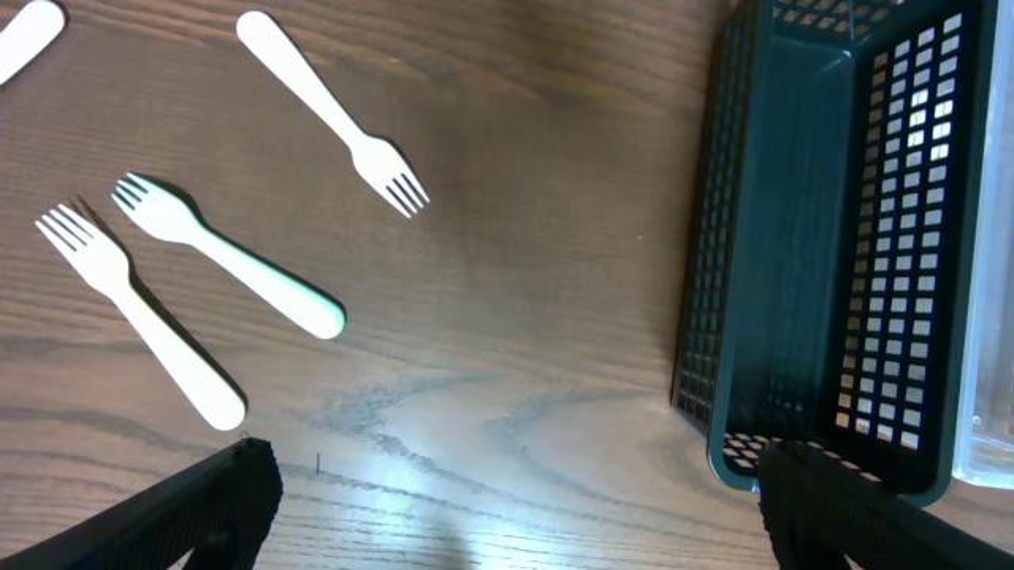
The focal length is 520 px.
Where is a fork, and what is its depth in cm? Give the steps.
Pixel: (92, 254)
Opposite edges: (54, 209), (239, 421)
Size in the image = √((239 − 54)² + (421 − 209)²) = 281 px
Actual size ≈ 16.7 cm
Distance = focal length × actual size ÷ size in the image = 520 × 16.7 ÷ 281 = 30.9 cm
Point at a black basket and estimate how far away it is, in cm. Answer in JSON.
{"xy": [829, 260], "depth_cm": 34.5}
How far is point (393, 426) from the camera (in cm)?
31.8
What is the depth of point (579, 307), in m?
0.331
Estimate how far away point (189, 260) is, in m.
0.310
